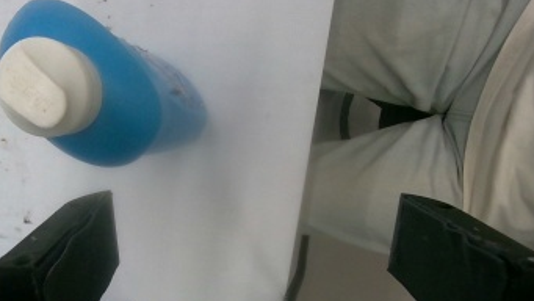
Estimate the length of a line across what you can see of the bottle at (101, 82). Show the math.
True size: about 5.2 cm
Edges: (61, 149), (126, 42)
Size in the image = sqrt((126 - 61)^2 + (149 - 42)^2) = 125 px
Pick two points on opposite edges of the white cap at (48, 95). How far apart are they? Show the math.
True size: about 3.2 cm
Edges: (48, 38), (48, 137)
Size in the image = 137 - 38 = 99 px
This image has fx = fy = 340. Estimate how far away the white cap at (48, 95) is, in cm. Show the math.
Distance from the camera = focal length * true size / size in the image = 340 * 3.2 / 99 = 11.0 cm
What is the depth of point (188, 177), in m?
0.309
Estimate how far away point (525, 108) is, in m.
0.326
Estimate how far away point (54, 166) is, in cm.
31.6
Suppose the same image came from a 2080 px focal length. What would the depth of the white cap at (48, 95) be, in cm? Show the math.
Distance from the camera = focal length * true size / size in the image = 2080 * 3.2 / 99 = 67.2 cm
